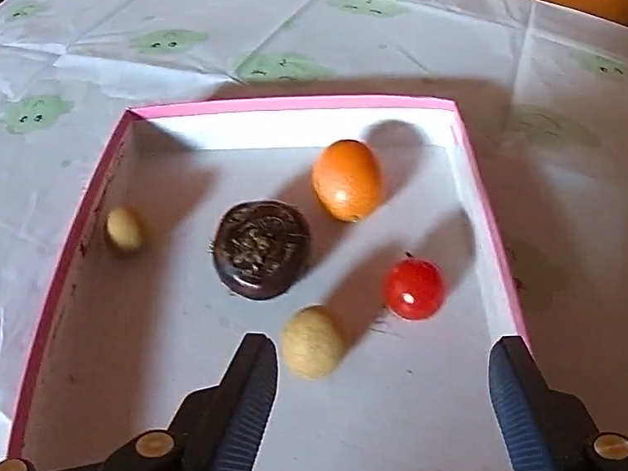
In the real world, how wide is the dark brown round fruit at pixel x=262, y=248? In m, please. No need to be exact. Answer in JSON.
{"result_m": 0.04}
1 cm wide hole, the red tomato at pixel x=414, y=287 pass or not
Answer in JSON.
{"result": false}
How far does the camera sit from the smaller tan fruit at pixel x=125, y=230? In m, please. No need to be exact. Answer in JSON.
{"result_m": 0.22}
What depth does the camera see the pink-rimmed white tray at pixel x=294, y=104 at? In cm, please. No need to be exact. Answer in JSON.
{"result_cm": 27}
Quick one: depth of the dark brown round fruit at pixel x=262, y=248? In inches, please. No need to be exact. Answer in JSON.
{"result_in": 8}
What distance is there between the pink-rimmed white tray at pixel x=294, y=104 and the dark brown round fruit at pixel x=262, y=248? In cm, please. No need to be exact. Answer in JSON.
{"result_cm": 10}
